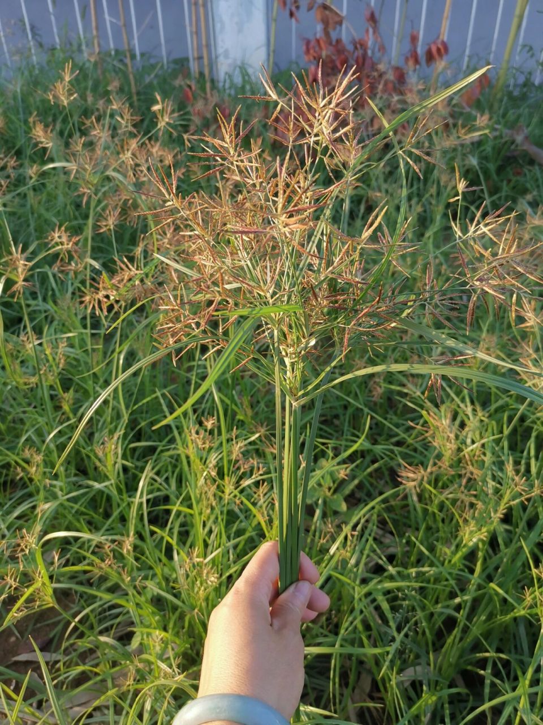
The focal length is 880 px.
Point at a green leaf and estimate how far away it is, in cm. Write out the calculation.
Position in the image: (116, 385)
Edge pixels: (54, 470), (210, 337)
Size in the image = √((210 - 54)² + (470 - 337)²) = 205 px
Physical size ≈ 17.6 cm
Depth = focal length × physical size / size in the image = 880 × 17.6 / 205 = 75.6 cm
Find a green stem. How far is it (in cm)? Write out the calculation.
Position in the image: (278, 446)
Edge pixels: (276, 328), (280, 576)
Size in the image = √((280 - 276)² + (576 - 328)²) = 248 px
Physical size ≈ 24.9 cm
Depth = focal length × physical size / size in the image = 880 × 24.9 / 248 = 88.4 cm
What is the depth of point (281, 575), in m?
0.940
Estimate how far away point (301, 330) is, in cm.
81.9
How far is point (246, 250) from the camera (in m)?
0.792
